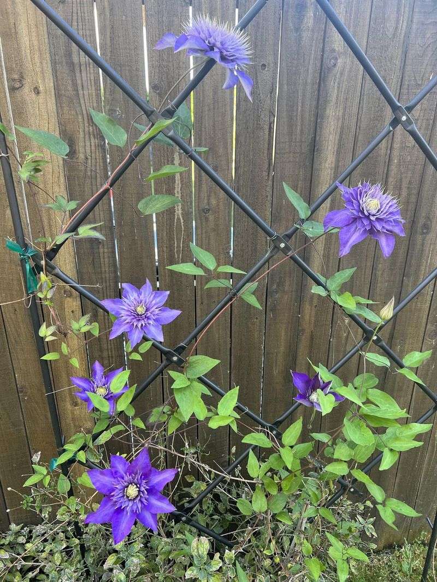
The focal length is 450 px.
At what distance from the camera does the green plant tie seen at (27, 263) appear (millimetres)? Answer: about 802 mm
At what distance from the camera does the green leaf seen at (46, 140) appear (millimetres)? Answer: about 711 mm
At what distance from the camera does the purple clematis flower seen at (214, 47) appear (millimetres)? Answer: about 648 mm
